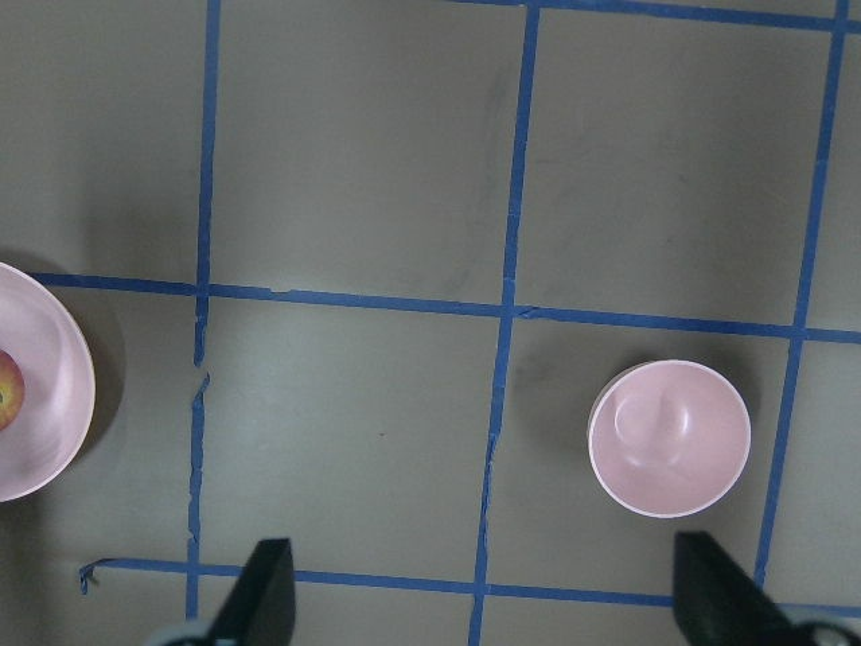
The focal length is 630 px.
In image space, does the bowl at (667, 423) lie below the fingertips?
No.

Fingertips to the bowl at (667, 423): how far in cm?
Approximately 39 centimetres.

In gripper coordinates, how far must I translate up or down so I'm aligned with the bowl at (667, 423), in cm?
6 centimetres down.

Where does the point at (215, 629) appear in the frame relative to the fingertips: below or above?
Below.

